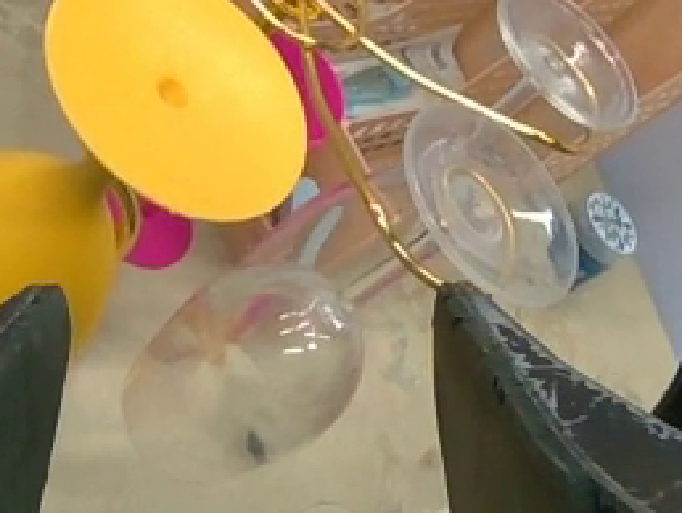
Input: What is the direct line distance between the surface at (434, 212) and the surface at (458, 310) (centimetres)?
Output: About 16.0 cm
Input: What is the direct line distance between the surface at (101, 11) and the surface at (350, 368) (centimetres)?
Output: About 17.3 cm
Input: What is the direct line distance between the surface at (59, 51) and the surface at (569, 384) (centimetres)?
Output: About 16.3 cm
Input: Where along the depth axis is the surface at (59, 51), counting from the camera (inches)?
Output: About 9.0 in
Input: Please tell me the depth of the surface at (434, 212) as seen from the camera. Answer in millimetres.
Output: About 292 mm
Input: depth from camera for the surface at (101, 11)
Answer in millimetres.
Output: About 244 mm
